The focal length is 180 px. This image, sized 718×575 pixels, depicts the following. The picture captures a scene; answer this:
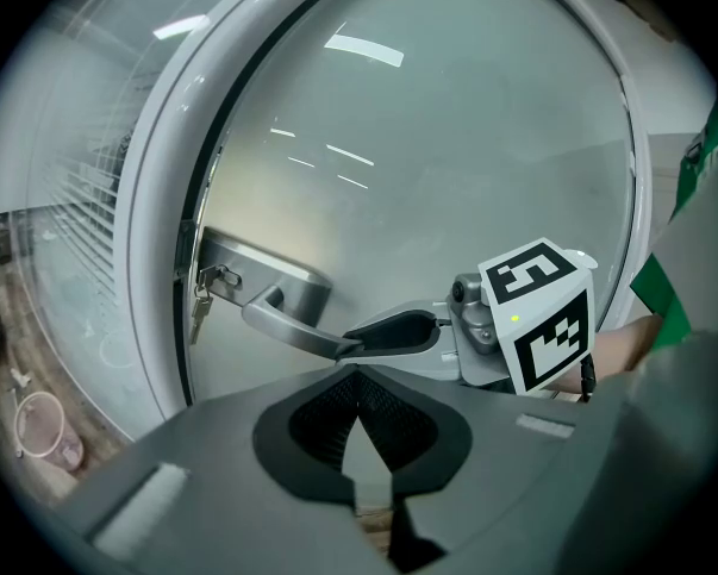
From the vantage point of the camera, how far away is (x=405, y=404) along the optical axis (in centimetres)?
6.7

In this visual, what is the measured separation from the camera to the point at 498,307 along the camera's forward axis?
3.64 inches

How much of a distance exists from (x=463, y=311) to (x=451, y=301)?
0.025 m

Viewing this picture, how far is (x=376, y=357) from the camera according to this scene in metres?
0.134

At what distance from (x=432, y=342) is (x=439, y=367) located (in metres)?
0.022

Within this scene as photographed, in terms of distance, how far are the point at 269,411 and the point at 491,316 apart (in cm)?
14.3

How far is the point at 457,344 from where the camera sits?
0.119 meters

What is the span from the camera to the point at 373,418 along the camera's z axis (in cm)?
8.3

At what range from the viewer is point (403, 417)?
0.067m

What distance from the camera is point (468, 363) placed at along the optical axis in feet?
0.339

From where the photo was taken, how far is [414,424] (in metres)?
0.063

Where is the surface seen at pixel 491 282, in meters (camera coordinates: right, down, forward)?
(0.096, -0.002, 0.114)

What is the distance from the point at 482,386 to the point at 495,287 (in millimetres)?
66

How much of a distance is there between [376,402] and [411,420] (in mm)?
21

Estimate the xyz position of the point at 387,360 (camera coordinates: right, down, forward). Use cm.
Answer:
(2.1, 5.5, 13.0)

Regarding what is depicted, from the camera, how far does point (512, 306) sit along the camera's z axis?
3.35 inches

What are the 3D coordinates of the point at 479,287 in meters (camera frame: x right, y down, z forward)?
(0.093, 0.001, 0.125)
